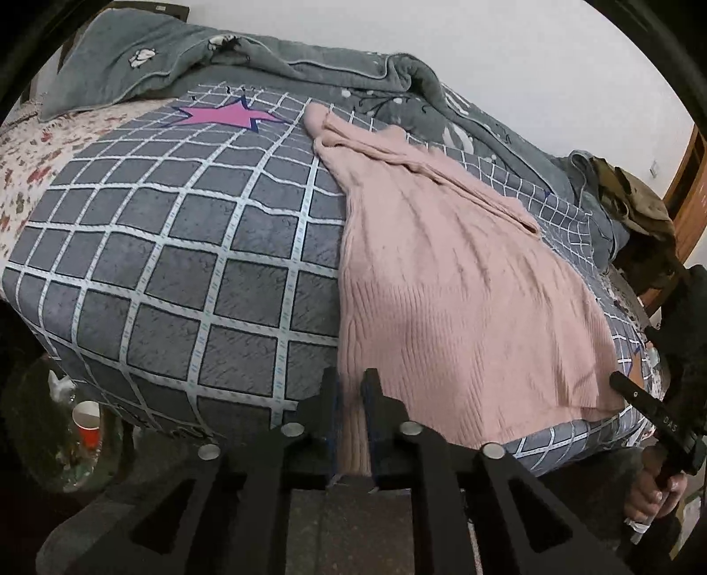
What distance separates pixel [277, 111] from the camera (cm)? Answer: 32.6 cm
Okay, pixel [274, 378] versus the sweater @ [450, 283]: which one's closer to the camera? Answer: Pixel [274, 378]
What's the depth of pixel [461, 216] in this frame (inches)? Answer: 9.0 in
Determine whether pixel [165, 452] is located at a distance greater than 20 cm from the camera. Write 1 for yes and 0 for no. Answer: 1
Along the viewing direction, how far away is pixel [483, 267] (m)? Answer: 0.189 m
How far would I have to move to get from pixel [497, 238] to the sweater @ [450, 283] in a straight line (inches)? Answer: 4.2 in
